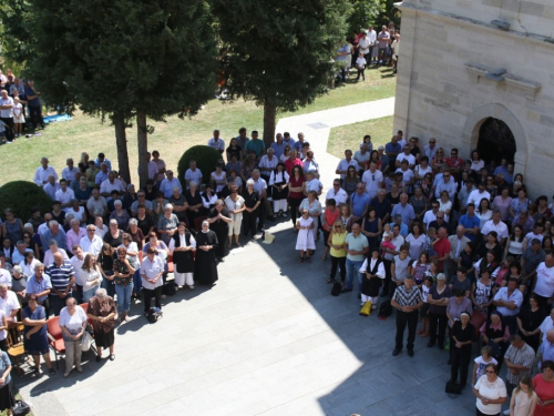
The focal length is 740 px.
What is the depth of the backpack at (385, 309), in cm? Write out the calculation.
Edge pixels: (387, 299), (384, 319)
Real size ≈ 40.6 cm
Size in pixels = √((387 - 384)² + (319 - 299)²) = 20 px
Depth = focal length × real size / size in pixels = 740 × 40.6 / 20 = 1502.2 cm
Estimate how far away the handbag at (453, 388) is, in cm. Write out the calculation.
Edge pixels: (445, 387), (461, 387)
Real size ≈ 27.6 cm
Size in pixels = 461 - 445 = 16 px
Depth = focal length × real size / size in pixels = 740 × 27.6 / 16 = 1276.5 cm
